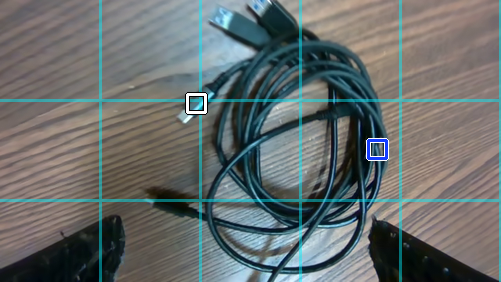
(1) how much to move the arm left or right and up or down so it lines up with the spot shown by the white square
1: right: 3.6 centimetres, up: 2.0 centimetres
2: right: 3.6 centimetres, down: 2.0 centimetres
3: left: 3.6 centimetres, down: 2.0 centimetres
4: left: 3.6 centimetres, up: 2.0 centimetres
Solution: 4
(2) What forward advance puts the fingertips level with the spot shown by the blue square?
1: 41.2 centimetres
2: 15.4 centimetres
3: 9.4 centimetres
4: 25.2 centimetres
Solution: 3
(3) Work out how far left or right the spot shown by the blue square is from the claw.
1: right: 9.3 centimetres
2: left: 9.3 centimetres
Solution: 1
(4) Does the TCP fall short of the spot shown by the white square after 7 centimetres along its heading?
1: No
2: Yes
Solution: 2
